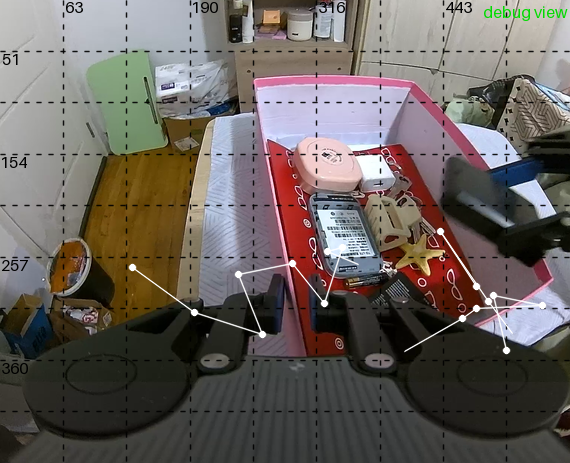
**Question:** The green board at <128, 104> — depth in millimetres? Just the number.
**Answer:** 1176

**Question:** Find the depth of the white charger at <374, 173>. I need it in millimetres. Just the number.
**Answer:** 320

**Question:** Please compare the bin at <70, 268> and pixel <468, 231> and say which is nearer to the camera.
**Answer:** pixel <468, 231>

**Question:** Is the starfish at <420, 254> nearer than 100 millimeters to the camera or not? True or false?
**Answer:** false

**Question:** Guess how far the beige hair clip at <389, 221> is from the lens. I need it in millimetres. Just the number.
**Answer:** 267

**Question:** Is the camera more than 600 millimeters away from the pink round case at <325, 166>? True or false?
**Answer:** false

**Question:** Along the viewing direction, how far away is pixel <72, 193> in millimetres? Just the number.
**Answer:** 1028

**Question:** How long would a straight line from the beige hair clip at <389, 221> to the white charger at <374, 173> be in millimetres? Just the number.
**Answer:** 80

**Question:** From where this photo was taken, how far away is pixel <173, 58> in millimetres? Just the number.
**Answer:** 1107

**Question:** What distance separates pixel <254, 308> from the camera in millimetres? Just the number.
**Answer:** 98

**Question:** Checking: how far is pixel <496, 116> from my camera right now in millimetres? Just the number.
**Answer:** 809

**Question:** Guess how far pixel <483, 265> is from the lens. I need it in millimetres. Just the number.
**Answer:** 232

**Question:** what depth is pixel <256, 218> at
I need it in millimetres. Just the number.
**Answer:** 307

